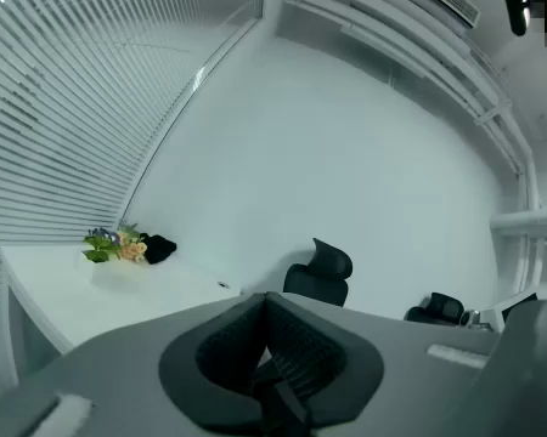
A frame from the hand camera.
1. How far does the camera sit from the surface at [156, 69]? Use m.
0.485 meters
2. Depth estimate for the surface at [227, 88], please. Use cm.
104.9 centimeters
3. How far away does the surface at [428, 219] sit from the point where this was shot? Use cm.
116.6 centimeters
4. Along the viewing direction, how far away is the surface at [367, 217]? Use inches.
43.4 inches
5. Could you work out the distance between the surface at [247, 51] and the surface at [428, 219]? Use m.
1.808 meters
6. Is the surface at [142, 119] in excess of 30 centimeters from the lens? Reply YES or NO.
YES
